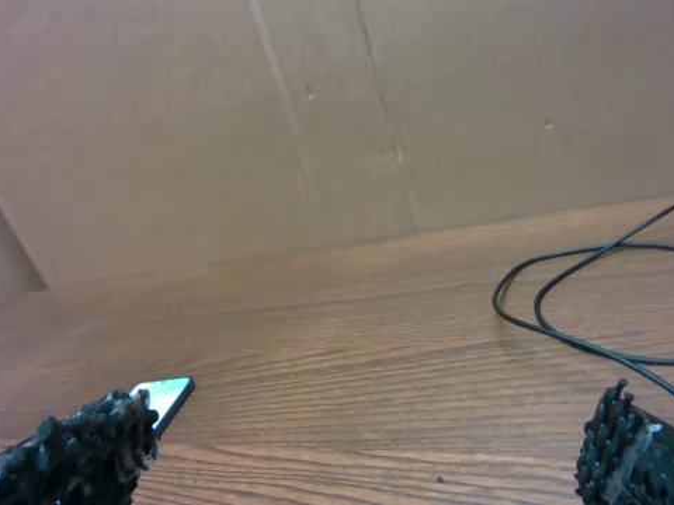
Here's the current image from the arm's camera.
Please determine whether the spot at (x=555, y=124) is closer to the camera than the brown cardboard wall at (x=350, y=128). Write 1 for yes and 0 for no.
1
